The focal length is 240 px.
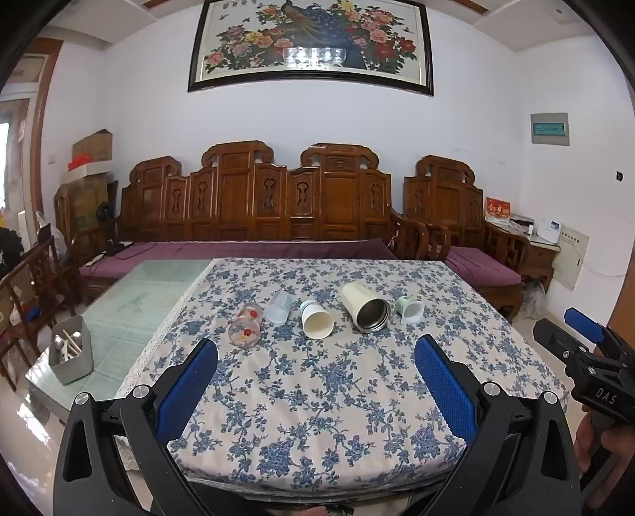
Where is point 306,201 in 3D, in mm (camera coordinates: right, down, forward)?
(-66, -447, 1553)

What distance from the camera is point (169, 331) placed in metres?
0.511

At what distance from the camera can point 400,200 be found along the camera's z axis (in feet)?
5.337

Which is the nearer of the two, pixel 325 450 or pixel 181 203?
pixel 325 450

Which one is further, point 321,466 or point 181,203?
point 181,203

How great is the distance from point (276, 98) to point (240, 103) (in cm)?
25.8

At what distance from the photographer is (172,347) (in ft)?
1.520

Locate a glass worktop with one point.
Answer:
(131, 302)

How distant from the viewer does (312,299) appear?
695 mm

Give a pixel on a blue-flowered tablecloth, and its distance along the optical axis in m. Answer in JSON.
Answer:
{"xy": [318, 389], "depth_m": 0.403}

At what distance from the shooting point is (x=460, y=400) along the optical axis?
0.067m

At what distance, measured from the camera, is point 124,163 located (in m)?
1.439

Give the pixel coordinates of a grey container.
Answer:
(72,351)

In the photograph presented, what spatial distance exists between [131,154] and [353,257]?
1959 mm

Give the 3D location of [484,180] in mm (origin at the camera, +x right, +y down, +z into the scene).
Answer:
(1346, -716, 1530)

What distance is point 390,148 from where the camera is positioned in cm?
149.6

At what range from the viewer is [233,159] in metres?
1.473

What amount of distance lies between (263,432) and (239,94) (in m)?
1.854

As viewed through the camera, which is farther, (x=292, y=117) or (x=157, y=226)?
(x=157, y=226)

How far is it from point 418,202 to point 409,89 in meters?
0.868
